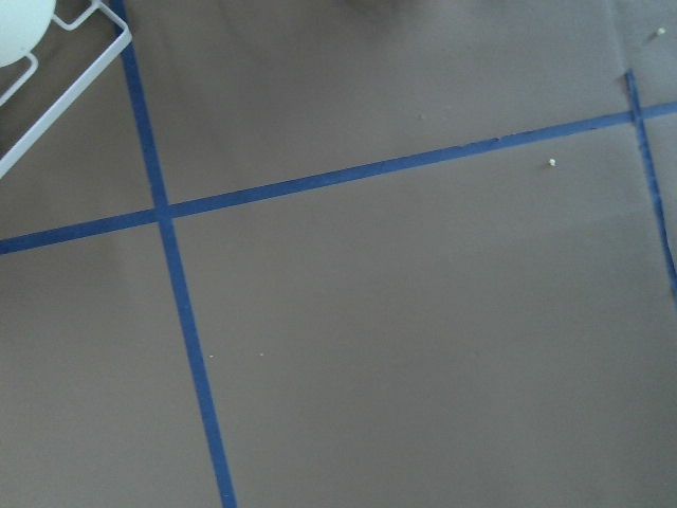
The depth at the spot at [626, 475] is 41.0 cm.
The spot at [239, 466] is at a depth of 35.2 cm.
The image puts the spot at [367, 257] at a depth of 37.6 cm.
